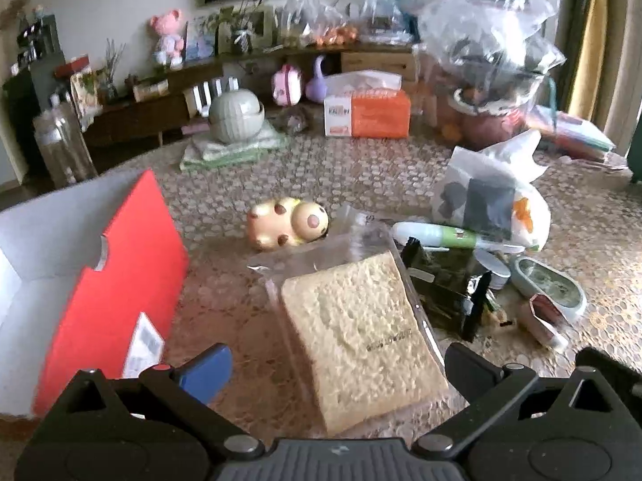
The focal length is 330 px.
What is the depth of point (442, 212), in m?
0.292
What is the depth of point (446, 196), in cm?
29.4
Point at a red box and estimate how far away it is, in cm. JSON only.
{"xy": [117, 232], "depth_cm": 18.3}
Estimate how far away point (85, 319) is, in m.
0.141
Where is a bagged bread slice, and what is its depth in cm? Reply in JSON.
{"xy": [370, 358], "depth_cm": 19.4}
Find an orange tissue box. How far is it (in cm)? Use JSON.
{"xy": [377, 112], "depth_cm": 46.1}
